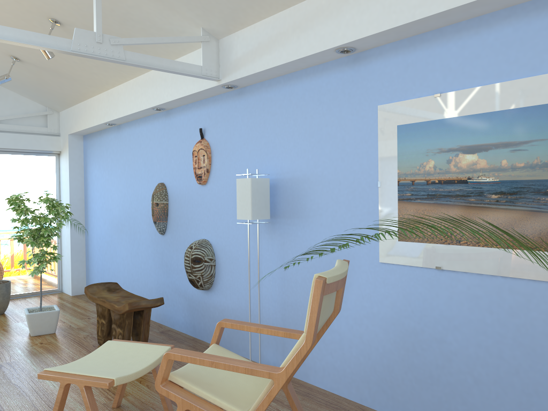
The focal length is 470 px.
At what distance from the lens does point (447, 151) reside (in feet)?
8.22

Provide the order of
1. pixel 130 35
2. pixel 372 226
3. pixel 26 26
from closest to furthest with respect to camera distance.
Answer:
1. pixel 372 226
2. pixel 130 35
3. pixel 26 26

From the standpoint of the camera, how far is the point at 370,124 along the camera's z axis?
2.89m

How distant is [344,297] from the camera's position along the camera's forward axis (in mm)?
3068

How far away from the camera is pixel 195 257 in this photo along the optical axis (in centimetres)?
415

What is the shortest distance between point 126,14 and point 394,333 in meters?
3.07

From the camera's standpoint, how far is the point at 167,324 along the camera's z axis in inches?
192

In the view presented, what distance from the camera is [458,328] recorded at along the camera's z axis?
2.48 metres

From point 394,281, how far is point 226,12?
2.16m

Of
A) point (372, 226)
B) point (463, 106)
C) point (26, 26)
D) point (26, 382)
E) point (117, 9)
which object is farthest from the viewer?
point (26, 26)

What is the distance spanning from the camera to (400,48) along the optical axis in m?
2.71

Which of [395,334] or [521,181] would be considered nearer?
[521,181]

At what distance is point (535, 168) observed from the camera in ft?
7.15

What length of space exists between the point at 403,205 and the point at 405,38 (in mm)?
946

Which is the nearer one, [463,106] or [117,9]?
[463,106]

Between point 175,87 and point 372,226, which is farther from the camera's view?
point 175,87

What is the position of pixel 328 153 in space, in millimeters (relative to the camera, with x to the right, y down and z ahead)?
(361, -343, 3150)

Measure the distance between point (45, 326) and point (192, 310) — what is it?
1.47 m

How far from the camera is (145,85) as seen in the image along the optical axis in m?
4.69

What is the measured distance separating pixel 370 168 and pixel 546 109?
39.8 inches

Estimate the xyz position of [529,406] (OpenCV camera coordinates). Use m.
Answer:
(1.20, 0.94, 2.23)

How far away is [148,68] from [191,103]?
1.09 meters

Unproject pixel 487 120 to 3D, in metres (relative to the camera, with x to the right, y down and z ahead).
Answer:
(1.05, -0.42, 2.34)
